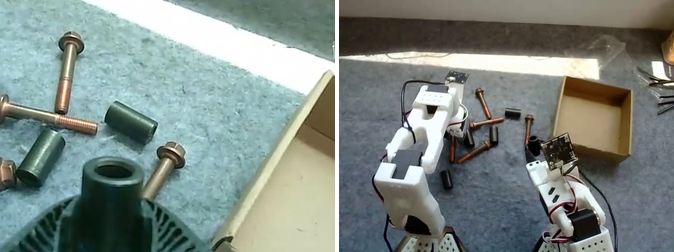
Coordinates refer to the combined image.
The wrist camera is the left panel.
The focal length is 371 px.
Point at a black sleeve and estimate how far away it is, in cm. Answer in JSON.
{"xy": [111, 218], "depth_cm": 10.7}
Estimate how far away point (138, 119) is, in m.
0.256
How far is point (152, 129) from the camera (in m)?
0.254
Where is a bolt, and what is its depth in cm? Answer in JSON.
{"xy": [162, 169], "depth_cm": 24.1}
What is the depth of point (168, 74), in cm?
30.9
